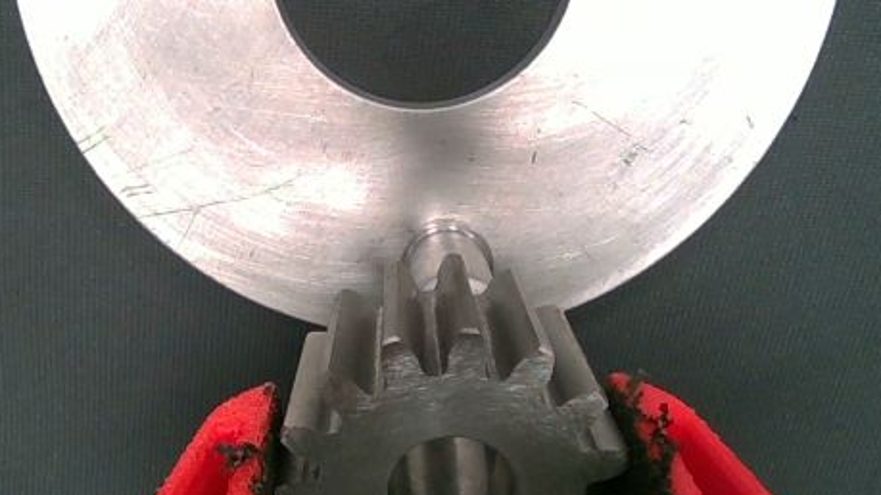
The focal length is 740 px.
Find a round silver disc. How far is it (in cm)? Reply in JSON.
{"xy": [285, 181], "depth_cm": 13.2}
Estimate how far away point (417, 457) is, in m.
0.09
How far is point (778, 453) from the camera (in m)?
0.15
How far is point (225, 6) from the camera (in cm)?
12.3
